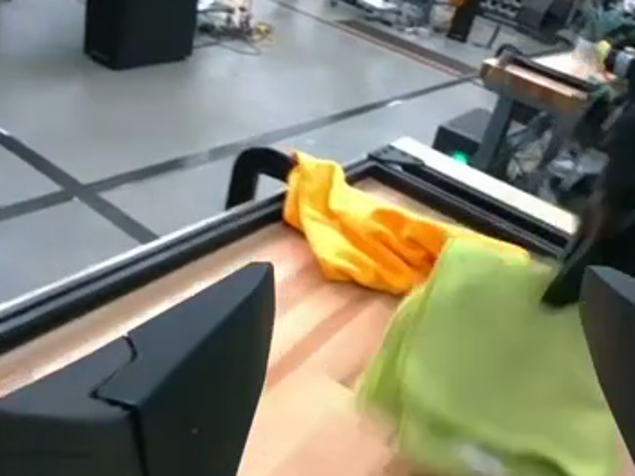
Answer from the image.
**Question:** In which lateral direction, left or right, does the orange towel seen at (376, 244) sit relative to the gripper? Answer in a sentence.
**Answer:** From the hand's current position, the orange towel seen at (376, 244) is to the left.

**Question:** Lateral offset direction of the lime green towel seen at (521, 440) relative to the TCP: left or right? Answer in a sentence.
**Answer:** From the hand's current position, the lime green towel seen at (521, 440) is to the right.

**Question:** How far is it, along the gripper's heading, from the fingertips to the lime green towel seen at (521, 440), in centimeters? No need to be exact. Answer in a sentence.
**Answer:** The lime green towel seen at (521, 440) lies ahead of the gripper tips, along the gripper axis, by 17cm.

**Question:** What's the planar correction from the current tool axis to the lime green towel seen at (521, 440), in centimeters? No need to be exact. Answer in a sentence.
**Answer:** To line the gripper up with the lime green towel seen at (521, 440) in its own frame, it should move 7cm to the right and 20cm down.

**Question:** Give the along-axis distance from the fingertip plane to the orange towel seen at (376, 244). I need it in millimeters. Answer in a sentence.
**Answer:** For the fingertips to be even with the orange towel seen at (376, 244), the arm must advance 403mm.

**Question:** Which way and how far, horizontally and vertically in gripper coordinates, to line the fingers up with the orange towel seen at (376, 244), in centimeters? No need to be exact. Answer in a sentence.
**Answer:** The alignment correction needed for the orange towel seen at (376, 244) in the gripper's own frame is 2cm to the left and 18cm down.

